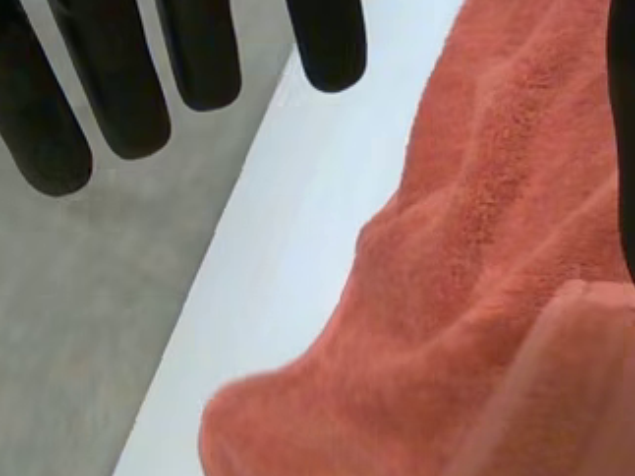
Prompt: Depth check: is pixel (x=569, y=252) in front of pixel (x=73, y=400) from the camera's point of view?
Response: yes

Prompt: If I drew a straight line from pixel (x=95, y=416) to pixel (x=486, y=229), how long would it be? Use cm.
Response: 42.5

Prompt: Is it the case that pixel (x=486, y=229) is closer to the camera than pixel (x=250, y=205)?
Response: yes

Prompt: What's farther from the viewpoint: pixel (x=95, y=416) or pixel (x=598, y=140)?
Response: pixel (x=95, y=416)

